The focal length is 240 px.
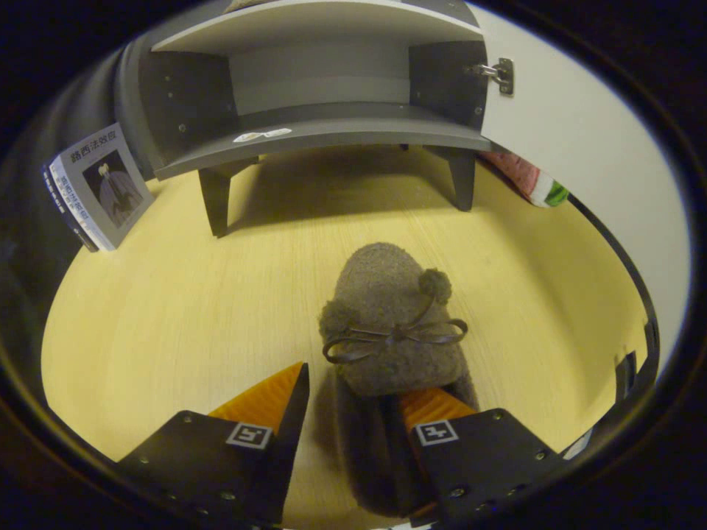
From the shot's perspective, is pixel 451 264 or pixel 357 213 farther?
pixel 357 213

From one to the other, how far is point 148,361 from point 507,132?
0.444 metres

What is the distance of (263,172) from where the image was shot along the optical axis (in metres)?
0.377

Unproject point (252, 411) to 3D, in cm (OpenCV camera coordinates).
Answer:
(-4.4, 7.4, 8.0)

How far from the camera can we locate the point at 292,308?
0.665 feet

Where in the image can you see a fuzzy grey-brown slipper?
[391,324]

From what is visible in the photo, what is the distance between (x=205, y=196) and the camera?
226 mm

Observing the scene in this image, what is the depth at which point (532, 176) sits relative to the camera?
30.1 cm

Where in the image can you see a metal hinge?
[501,73]

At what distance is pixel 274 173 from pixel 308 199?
127mm

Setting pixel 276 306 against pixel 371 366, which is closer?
pixel 371 366

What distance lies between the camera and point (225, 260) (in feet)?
0.790

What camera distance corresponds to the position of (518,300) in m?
0.203

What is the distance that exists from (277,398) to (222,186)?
253 millimetres

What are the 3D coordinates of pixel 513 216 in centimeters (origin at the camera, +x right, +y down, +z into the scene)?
(24.1, -8.7, 29.9)

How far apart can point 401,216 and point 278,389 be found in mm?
248

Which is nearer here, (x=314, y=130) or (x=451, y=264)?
(x=314, y=130)

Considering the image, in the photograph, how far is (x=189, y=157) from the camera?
169mm

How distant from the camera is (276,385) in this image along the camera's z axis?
108 mm

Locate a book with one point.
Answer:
(99, 188)

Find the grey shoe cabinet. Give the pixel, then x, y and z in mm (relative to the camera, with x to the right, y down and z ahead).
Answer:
(323, 132), at (-25, -135, 183)
